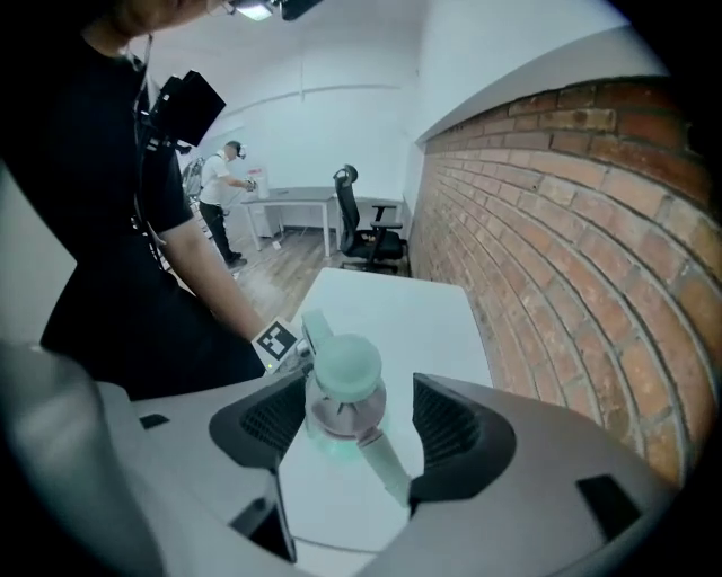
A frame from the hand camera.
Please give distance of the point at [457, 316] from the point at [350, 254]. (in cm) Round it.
114 centimeters

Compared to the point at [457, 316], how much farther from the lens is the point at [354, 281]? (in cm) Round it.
13 centimeters

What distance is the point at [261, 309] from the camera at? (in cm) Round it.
150 centimeters

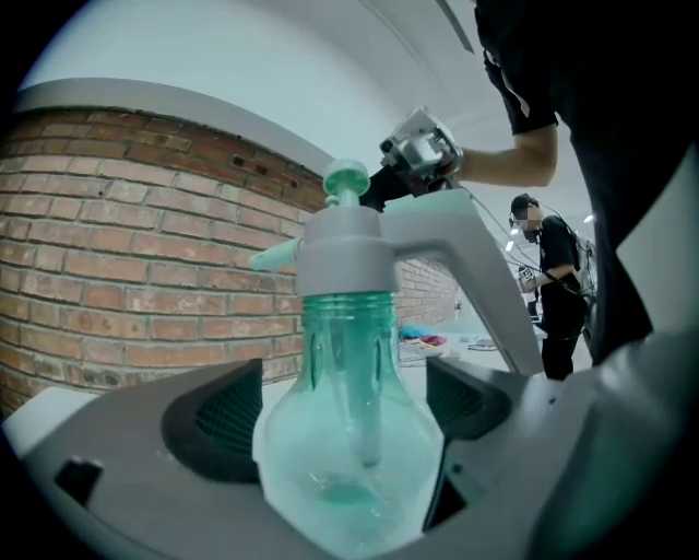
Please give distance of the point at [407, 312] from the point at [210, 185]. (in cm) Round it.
110 centimeters

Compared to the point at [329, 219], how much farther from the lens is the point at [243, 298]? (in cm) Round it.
28 centimeters

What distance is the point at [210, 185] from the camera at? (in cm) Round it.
31 centimeters

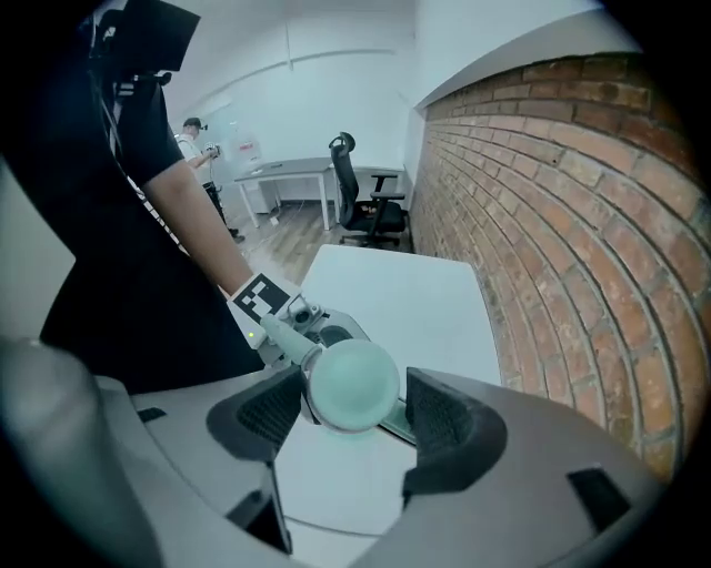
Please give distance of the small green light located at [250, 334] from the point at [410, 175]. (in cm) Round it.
239 centimeters

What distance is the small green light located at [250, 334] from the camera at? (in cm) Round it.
18 centimeters

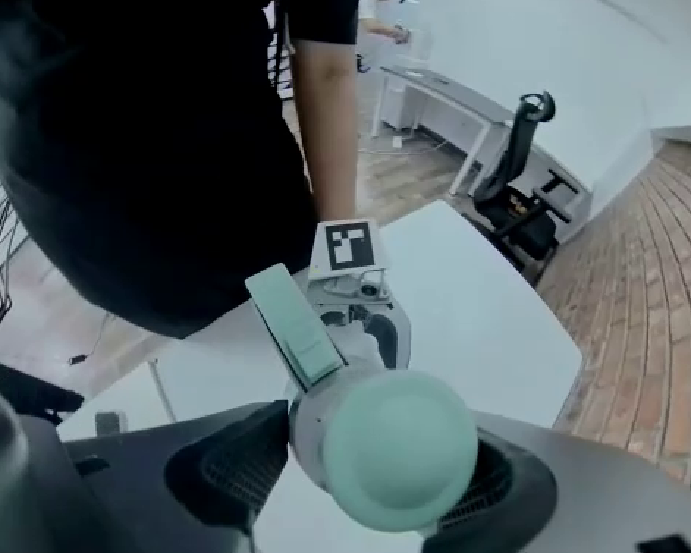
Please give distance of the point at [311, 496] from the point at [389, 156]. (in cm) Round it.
243 centimeters

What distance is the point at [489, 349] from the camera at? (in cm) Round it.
38 centimeters

